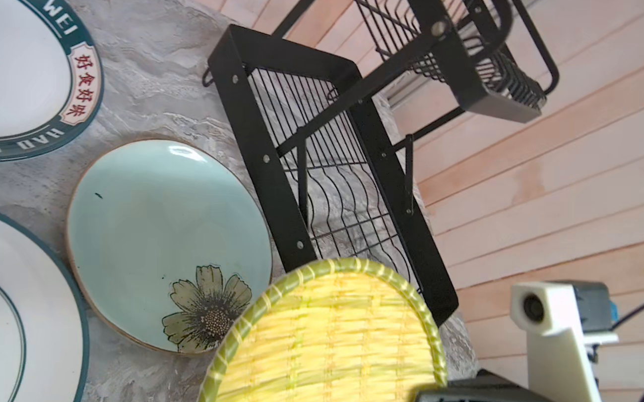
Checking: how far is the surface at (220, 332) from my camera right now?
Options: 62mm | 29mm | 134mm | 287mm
287mm

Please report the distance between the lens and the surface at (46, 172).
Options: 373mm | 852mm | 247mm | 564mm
247mm

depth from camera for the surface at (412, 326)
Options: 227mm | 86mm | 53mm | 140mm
227mm

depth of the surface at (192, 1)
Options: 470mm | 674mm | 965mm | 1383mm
470mm

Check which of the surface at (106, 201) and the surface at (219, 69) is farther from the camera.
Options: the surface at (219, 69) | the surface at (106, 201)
the surface at (219, 69)

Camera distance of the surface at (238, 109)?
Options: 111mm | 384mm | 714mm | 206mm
384mm

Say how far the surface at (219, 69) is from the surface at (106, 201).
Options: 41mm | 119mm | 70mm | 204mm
204mm

